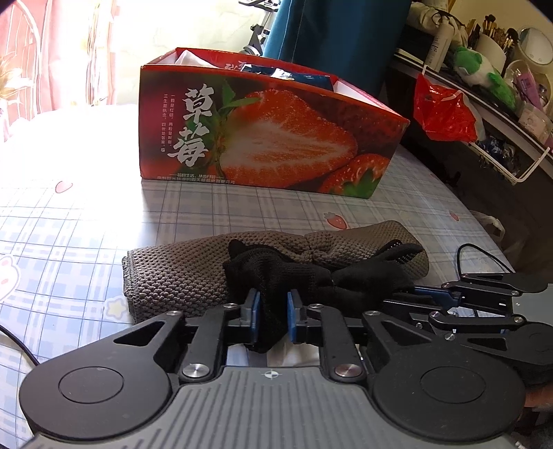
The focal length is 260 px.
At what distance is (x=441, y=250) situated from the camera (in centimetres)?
31.4

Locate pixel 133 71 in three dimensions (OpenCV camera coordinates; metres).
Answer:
(-1.027, -1.201, 1.432)

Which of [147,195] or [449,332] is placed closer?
[449,332]

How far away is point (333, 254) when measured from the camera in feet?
0.675

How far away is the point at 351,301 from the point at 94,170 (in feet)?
1.028

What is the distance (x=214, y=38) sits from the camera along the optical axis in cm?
155.1

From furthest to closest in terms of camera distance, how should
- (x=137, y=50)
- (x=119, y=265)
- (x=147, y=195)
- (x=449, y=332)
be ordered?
1. (x=137, y=50)
2. (x=147, y=195)
3. (x=119, y=265)
4. (x=449, y=332)

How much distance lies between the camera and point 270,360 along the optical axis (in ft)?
0.512

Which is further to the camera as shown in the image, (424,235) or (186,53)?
(424,235)

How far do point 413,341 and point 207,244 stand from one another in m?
0.154

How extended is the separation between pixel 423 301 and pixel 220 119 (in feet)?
0.801

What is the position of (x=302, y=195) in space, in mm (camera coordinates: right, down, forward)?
(38, -48, 318)

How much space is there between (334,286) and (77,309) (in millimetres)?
189

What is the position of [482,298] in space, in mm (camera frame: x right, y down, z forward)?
(173, 54, 155)

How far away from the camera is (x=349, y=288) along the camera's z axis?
17.9 centimetres

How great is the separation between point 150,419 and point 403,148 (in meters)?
0.755

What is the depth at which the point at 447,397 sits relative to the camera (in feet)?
0.137

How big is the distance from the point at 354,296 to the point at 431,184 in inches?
18.17

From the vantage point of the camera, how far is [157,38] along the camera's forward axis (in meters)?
1.338

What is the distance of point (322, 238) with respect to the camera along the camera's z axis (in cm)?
21.9

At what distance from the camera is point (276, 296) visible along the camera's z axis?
154mm

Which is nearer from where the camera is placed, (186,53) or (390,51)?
(186,53)

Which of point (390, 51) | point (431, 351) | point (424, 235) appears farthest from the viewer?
point (390, 51)
